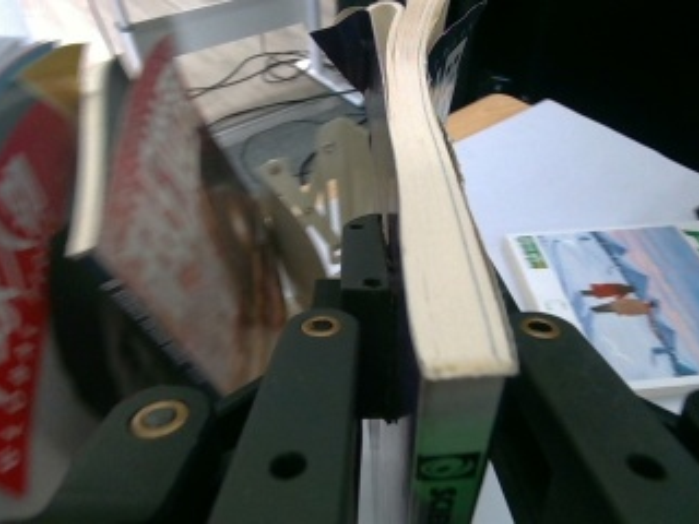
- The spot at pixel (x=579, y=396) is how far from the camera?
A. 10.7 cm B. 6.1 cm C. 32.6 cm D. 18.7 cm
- B
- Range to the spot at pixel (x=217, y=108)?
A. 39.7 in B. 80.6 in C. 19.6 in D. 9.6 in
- B
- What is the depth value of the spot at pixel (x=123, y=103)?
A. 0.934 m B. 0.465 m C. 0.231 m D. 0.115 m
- C
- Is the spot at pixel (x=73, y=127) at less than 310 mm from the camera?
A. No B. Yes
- B
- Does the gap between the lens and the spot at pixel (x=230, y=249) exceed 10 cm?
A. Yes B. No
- A
